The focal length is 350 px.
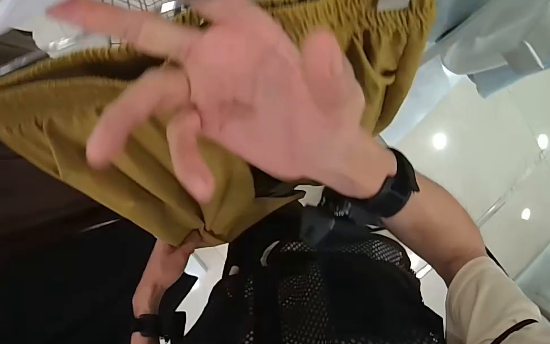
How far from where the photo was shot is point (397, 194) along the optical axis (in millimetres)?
256

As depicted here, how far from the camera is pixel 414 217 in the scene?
11.29 inches

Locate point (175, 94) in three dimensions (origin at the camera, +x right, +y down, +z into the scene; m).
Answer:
(-0.046, -0.036, 0.155)

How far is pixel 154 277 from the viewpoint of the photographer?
0.490m

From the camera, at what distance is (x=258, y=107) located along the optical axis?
0.186 meters

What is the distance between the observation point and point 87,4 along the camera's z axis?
12.3 centimetres

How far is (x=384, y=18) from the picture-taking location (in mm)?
184

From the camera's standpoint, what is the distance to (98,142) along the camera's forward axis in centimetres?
11.2

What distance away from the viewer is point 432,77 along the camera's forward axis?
1322mm

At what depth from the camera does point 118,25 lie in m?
0.134
